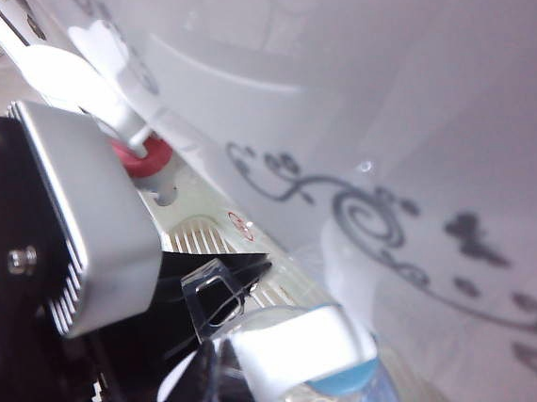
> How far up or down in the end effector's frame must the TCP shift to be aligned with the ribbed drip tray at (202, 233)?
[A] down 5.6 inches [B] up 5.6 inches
A
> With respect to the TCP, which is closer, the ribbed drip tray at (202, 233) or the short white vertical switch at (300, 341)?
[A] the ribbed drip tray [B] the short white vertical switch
B
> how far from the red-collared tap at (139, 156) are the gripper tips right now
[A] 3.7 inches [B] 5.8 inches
A
